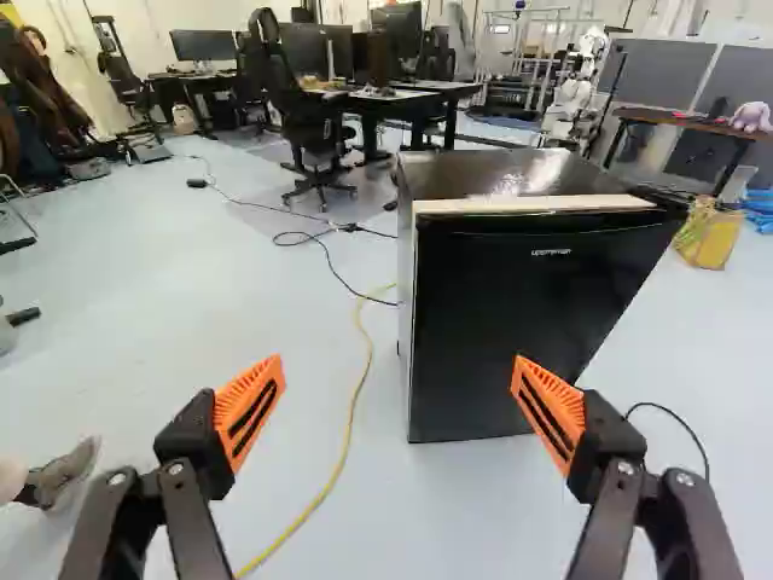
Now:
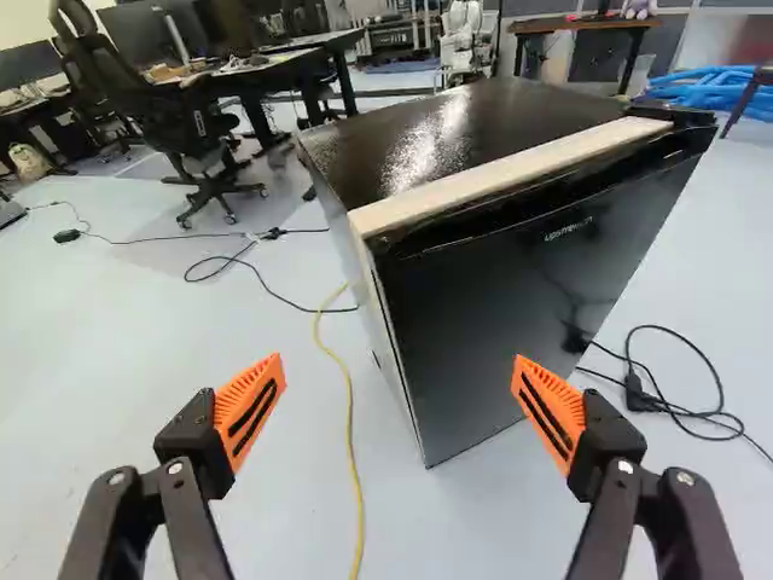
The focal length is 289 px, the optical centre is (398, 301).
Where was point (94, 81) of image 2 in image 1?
[265, 78]
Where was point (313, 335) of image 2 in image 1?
[355, 314]
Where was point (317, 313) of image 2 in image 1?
[363, 298]
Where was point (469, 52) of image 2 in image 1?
[570, 124]
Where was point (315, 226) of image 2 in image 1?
[387, 232]
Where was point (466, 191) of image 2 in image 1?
[490, 208]
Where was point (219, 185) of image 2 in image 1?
[322, 179]
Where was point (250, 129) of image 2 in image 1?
[361, 143]
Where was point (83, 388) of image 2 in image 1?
[174, 294]
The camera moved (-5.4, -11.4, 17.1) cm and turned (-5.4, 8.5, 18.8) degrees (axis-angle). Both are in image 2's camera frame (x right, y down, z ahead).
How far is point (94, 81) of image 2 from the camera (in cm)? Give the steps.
In image 1: (265, 78)
Lens distortion: too large to triangulate
Depth ≈ 132.9 cm
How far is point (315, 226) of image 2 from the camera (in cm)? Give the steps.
In image 1: (387, 232)
Lens distortion: small
With the camera's turn undone = (387, 232) rotated by (5.4, -8.5, -18.8) degrees = (316, 216)
Disparity in y = 216 − 226 = -10 px
Pixels from centre = 216 − 301 = -85 px
Depth = (focal length × move down − pixels from centre × move ahead) / disparity = (289 × (-11.4) − (-85) × 17.1) / (-10) = (-3294.6 − (-1453.5)) / (-10) = -1841.1 / (-10) = 184.1 cm
